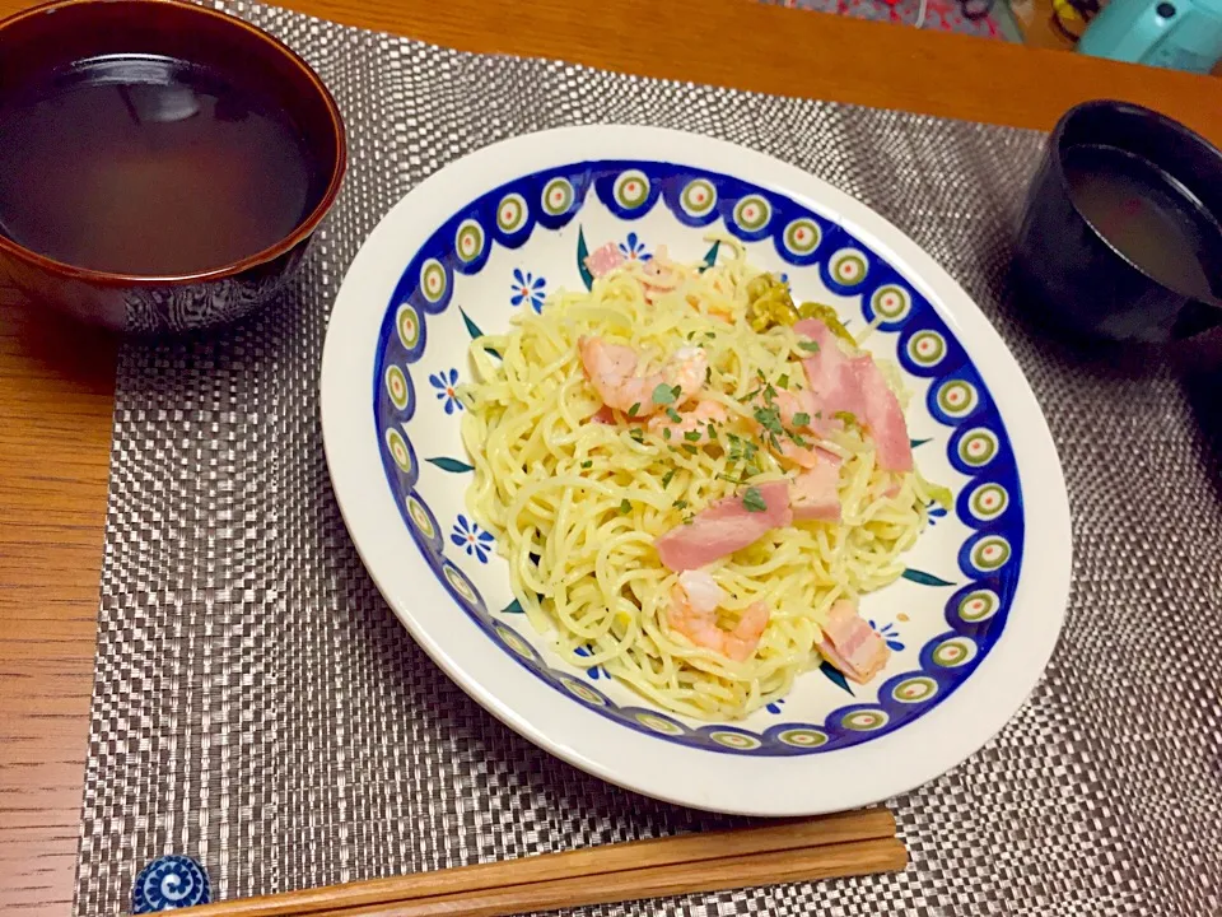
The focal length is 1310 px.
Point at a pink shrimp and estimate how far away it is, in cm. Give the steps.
Pixel: (638, 387)
Opposite edges: (583, 368), (703, 381)
Size in the image = sqrt((703 - 583)**2 + (381 - 368)**2) = 121 px
Real size ~ 3.9 cm
Depth = focal length * real size / size in the image = 1310 * 3.9 / 121 = 42.2 cm
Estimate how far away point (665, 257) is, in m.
0.481
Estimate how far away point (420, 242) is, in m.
0.411
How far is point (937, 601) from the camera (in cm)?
42.1
